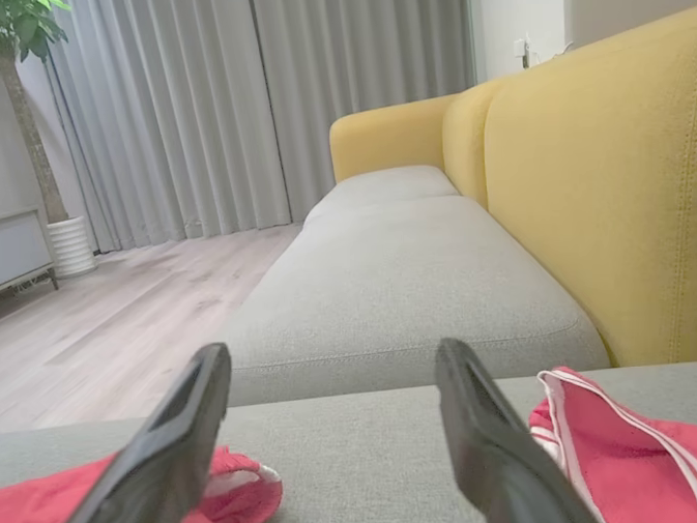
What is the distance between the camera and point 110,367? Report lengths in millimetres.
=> It's about 1655 millimetres away.
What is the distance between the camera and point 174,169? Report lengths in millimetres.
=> It's about 3952 millimetres away.
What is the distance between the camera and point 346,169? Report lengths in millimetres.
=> It's about 2988 millimetres away.
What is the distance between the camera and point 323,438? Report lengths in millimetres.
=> It's about 396 millimetres away.
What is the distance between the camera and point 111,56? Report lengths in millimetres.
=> It's about 3773 millimetres away.
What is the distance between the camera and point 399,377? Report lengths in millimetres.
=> It's about 644 millimetres away.
